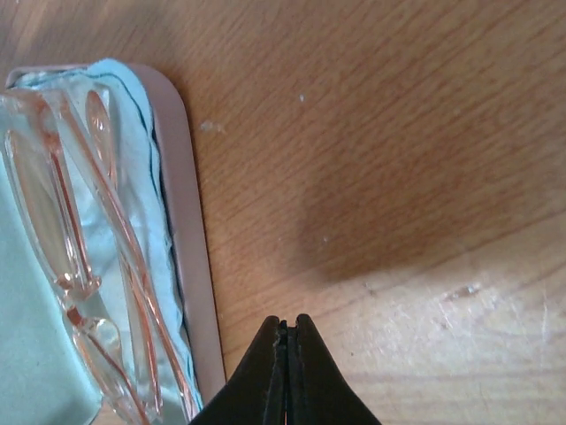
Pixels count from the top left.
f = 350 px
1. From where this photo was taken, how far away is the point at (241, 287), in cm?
approx. 12.1 cm
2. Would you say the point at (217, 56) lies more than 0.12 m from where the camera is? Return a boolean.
false
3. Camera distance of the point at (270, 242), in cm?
approx. 10.7 cm
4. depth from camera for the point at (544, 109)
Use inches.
approx. 2.6 in
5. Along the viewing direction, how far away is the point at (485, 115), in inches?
approx. 2.7 in
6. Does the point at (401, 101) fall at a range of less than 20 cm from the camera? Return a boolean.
true
